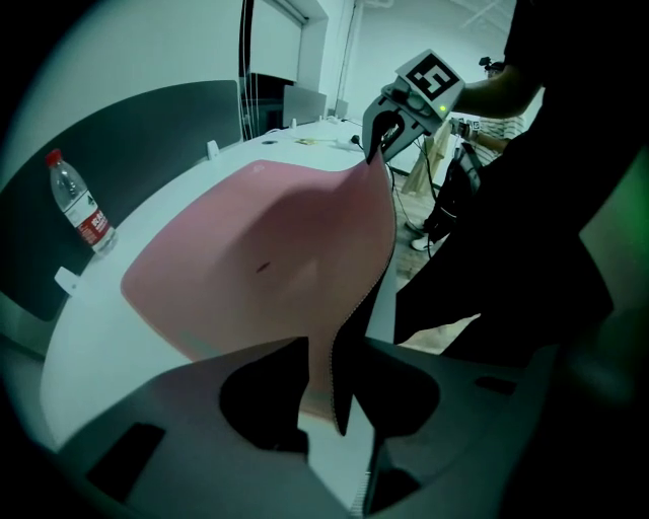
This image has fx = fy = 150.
In camera coordinates, pixel column 192, row 178 has a depth of 316 mm.
In camera coordinates, pixel column 183, row 257 has a depth of 176 mm.
In camera coordinates, pixel column 249, row 143 has a depth of 516 mm.
In camera coordinates, pixel column 260, row 197 has a depth of 274 mm.
